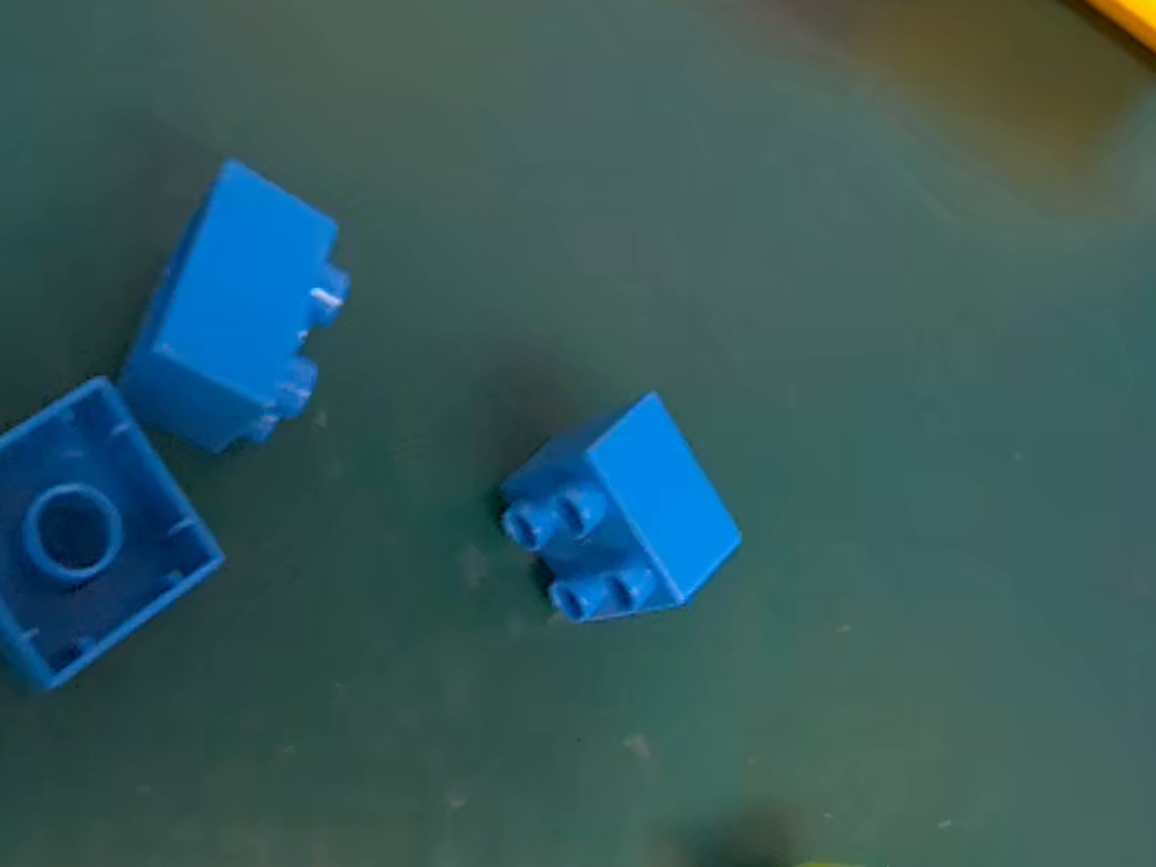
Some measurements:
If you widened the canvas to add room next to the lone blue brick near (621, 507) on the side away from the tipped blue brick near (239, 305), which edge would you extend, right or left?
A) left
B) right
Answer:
B
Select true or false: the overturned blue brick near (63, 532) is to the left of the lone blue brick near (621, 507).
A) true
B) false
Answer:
A
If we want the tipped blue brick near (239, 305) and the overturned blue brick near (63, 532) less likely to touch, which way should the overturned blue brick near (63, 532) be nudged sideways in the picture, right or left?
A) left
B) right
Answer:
A
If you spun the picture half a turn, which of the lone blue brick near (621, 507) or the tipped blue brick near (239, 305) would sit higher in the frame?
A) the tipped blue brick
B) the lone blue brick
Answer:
B
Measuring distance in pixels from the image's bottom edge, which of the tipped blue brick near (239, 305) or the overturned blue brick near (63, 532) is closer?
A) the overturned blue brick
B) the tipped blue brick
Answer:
A
